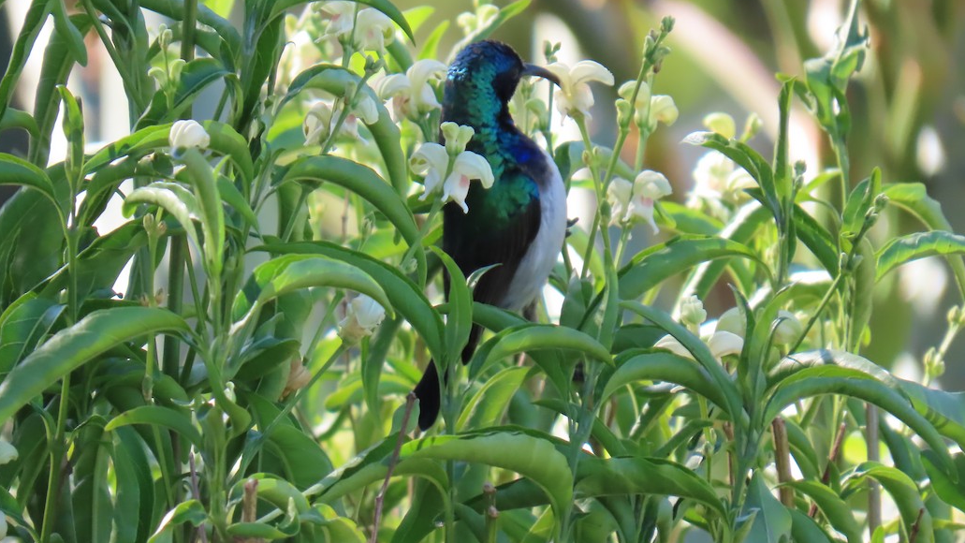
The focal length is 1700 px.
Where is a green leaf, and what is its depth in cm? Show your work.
Pixel: (468, 450)
Endpoints: (322, 481), (564, 459)
Span in the image = sqrt((564 - 322)^2 + (481 - 459)^2) = 243 px
Physical span: about 6.5 cm
Depth = focal length * physical span / span in the image = 1700 * 6.5 / 243 = 45.5 cm
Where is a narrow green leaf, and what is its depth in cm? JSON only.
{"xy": [67, 360], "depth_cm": 41.8}
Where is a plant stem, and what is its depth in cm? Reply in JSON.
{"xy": [390, 472], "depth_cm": 44.5}
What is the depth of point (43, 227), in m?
0.51
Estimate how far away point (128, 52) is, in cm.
49.5
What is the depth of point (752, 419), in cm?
47.6
